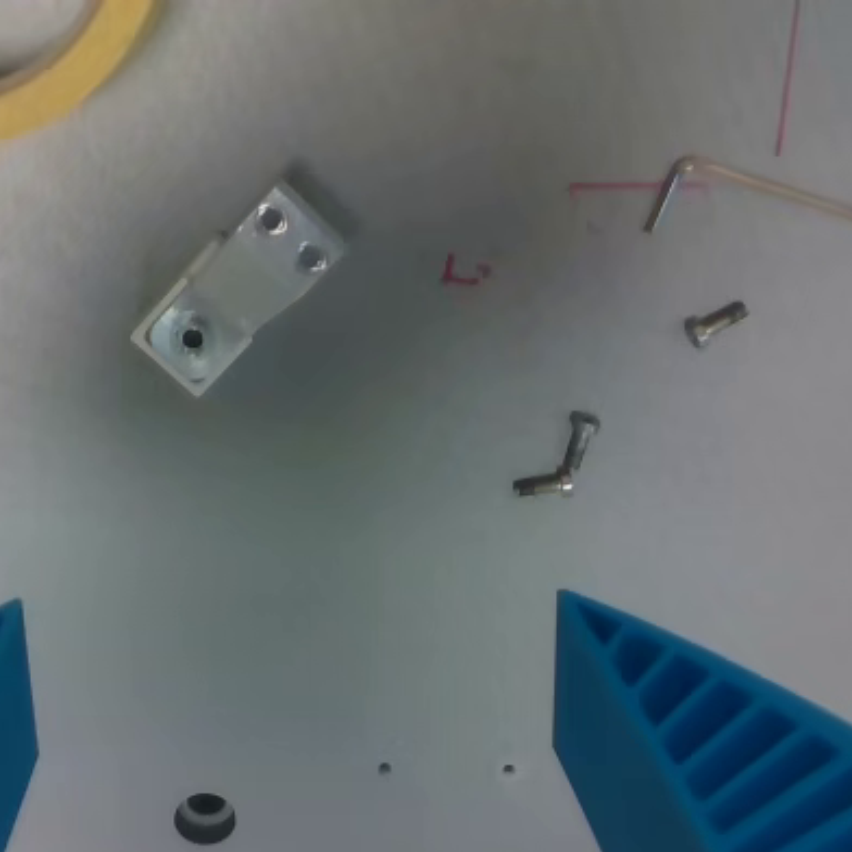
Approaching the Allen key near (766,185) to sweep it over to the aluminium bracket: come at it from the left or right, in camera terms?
Right.
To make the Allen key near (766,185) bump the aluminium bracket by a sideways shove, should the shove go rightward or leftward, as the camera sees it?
Leftward.
